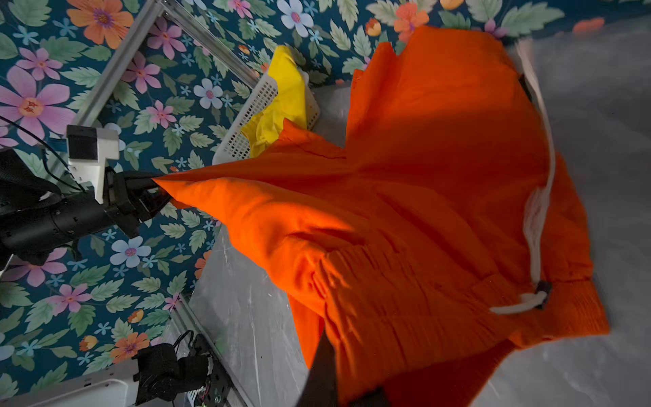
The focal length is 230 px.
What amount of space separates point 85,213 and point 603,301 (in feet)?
2.070

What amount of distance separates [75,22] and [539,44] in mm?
962

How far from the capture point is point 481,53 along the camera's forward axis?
345 millimetres

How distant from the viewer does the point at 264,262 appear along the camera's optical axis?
164mm

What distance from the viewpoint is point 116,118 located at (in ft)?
1.973

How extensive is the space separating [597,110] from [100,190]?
25.98 inches

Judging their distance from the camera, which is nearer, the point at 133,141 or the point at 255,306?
the point at 255,306

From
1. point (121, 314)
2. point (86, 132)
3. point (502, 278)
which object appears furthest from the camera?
point (121, 314)

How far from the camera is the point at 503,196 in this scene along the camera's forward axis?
26.9 cm

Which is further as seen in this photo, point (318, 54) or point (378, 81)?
point (318, 54)

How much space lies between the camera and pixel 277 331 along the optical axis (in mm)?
471

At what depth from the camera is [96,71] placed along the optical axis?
0.563 metres

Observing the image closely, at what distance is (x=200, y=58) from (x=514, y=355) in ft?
3.217

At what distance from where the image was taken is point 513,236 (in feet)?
0.834

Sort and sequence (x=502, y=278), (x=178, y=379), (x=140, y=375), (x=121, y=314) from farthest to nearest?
1. (x=121, y=314)
2. (x=178, y=379)
3. (x=140, y=375)
4. (x=502, y=278)

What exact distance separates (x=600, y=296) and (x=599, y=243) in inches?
2.10

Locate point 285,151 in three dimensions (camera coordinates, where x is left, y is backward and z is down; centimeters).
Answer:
(10.2, -42.7, -7.9)

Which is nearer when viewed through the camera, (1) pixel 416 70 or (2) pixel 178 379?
(1) pixel 416 70

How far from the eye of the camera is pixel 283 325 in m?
0.467

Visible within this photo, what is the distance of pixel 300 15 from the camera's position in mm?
521

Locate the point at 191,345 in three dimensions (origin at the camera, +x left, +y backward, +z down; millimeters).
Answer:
(398, -605, 373)

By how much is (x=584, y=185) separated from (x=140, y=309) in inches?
41.63

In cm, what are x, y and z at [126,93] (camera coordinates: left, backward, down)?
(57.4, -60.8, -25.9)
